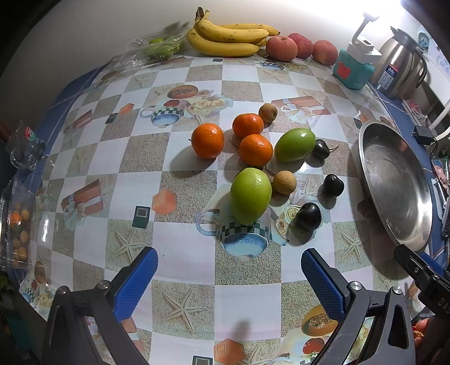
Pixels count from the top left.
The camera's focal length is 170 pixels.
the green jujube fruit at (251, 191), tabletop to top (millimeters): 34
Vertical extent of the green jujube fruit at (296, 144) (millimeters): 32
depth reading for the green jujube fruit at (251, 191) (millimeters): 152
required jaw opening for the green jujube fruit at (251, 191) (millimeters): 38
